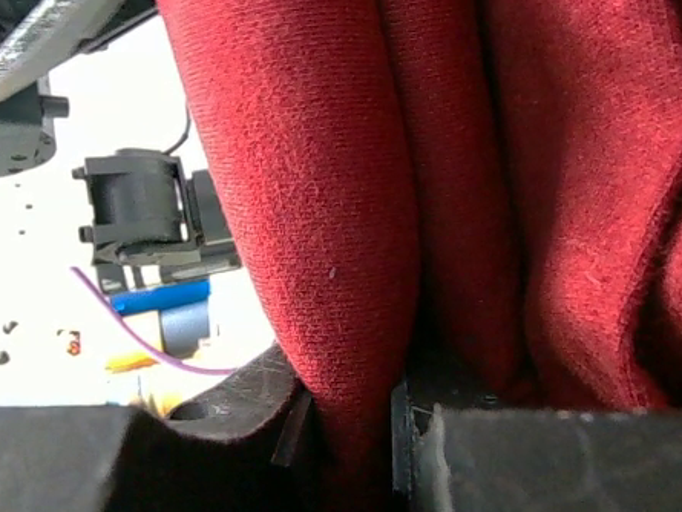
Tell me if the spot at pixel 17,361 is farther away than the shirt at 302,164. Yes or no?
yes
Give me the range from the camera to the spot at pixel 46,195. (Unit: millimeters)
I'd estimate 439 mm.
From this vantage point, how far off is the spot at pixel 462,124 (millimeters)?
Somewhere near 86 mm.
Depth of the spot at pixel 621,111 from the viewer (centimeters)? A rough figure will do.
About 6 cm.
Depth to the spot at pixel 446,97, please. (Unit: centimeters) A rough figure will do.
8 cm or so.
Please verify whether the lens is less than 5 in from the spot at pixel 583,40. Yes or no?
yes
